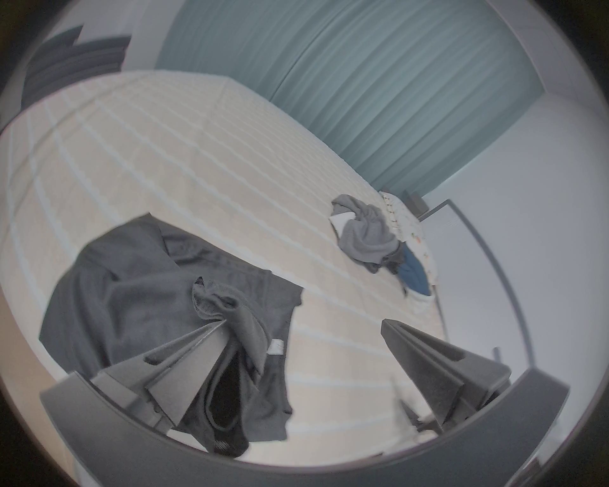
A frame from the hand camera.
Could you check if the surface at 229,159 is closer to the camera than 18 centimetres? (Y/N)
N.
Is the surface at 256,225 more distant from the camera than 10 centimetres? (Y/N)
Y.
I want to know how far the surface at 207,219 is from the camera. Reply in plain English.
The depth is 23.7 centimetres.
